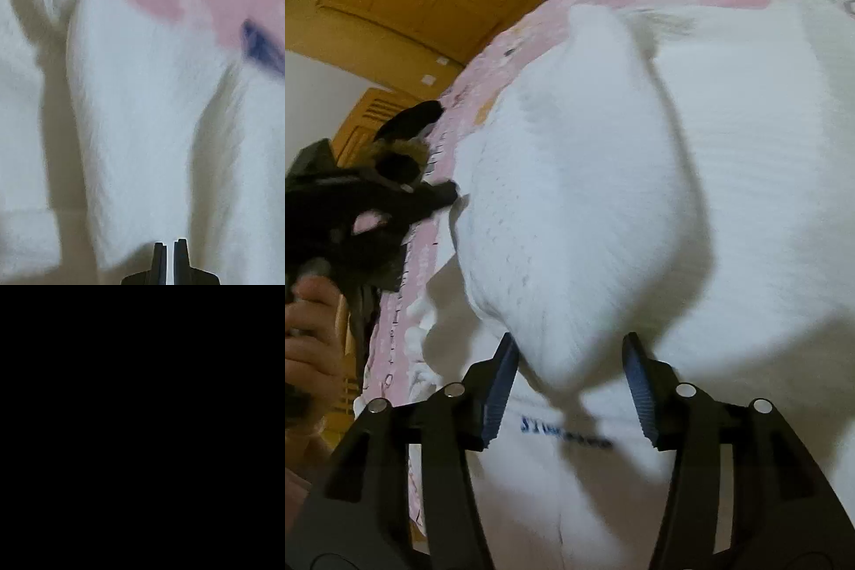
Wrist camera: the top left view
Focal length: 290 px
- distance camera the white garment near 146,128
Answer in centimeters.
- Somewhere near 17.6 cm.
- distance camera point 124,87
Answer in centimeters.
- Somewhere near 17.0 cm.
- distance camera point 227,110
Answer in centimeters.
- Somewhere near 21.8 cm.
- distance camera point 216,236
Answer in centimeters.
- Somewhere near 19.0 cm.
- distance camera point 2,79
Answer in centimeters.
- Somewhere near 15.9 cm.
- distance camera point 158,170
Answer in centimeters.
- Somewhere near 17.7 cm.
